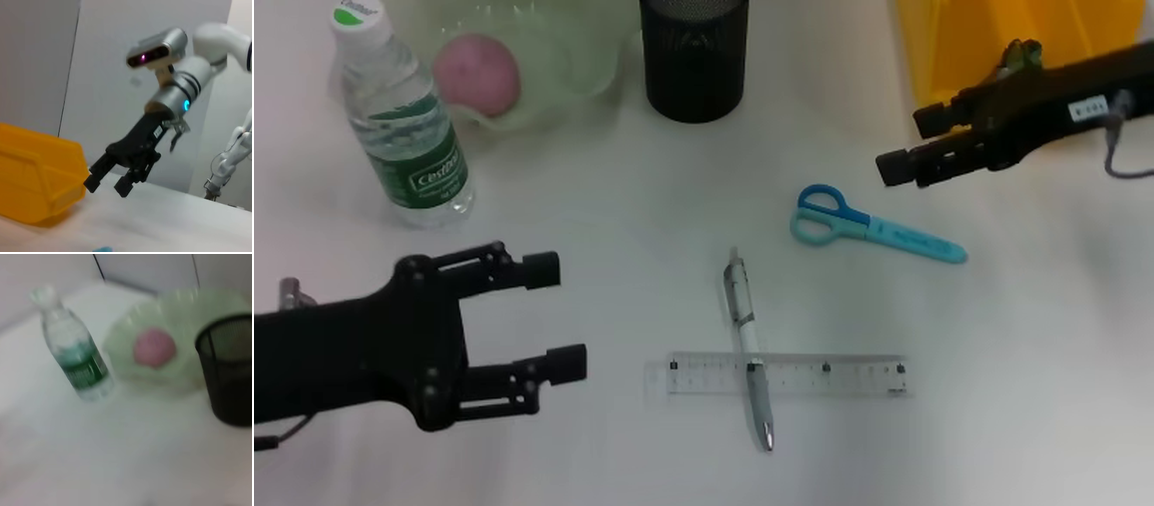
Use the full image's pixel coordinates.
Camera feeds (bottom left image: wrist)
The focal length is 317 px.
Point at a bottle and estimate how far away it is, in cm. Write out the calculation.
Location: (74, 354)
Edges: (51, 353), (89, 332)
Size in pixels = √((89 - 51)² + (353 - 332)²) = 43 px
True size ≈ 5.7 cm
Distance = focal length · true size / size in pixels = 317 · 5.7 / 43 = 42.0 cm
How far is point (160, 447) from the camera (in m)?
0.37
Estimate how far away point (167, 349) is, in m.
0.47
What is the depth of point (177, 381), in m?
0.45
